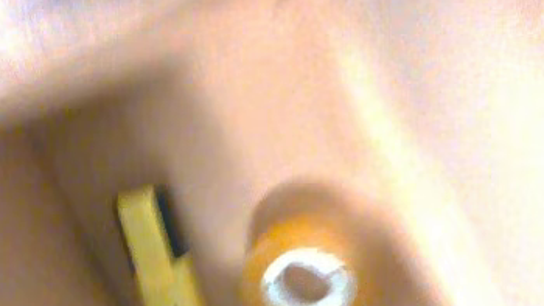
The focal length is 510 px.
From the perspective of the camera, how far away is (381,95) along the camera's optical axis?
0.775 ft

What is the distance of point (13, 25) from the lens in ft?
0.769

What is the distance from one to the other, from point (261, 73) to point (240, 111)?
2.0cm

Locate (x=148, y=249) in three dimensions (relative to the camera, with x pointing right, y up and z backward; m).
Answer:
(-0.057, -0.045, -0.237)

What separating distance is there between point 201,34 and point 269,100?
4.3 centimetres

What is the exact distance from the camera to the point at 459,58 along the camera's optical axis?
234mm

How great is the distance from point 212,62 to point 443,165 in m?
0.120

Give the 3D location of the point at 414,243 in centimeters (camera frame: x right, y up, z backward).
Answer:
(6.9, -4.4, -24.3)

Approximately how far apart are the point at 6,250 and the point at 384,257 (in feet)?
0.539

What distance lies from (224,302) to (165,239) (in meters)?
0.043

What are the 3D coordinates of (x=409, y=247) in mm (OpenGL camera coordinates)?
(67, -46, -243)

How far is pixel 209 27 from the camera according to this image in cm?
23.4

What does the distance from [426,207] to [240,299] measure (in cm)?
10.1

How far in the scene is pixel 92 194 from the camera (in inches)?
9.50

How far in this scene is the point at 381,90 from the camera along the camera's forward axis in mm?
236

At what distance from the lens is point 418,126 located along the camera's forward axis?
237mm

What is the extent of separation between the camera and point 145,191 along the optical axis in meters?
0.239

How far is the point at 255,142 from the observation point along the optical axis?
0.239 meters
